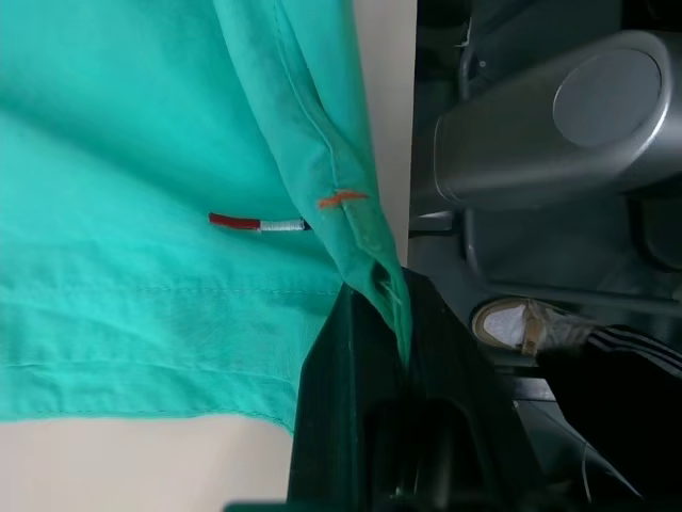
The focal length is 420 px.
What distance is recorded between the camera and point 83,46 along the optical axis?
0.11 metres

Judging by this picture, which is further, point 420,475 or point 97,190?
point 97,190

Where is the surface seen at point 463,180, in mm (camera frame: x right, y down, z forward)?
(102, -65, 347)

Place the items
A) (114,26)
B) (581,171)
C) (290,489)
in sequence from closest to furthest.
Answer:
(290,489)
(114,26)
(581,171)

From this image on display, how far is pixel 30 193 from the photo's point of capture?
0.12 metres

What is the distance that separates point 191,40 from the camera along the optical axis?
105mm

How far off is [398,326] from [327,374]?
1.4cm

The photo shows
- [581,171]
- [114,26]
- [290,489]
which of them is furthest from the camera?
[581,171]

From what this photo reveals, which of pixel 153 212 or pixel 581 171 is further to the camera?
pixel 581 171

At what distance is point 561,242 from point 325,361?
2.705 ft

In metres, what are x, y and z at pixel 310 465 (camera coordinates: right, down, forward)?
(-0.004, 0.028, 0.056)

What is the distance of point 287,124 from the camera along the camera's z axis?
0.301 ft

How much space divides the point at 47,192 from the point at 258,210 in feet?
0.21

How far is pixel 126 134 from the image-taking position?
4.48 inches

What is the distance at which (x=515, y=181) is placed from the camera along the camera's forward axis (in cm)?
30.8

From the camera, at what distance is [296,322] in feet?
0.35

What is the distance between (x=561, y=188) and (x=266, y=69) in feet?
0.85

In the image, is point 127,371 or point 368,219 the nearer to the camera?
point 368,219

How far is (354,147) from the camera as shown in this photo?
84mm

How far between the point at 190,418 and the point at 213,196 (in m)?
0.06

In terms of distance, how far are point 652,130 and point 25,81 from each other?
28.2 cm

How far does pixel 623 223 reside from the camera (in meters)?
0.79

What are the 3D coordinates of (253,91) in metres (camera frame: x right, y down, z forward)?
(-0.020, -0.039, 0.096)
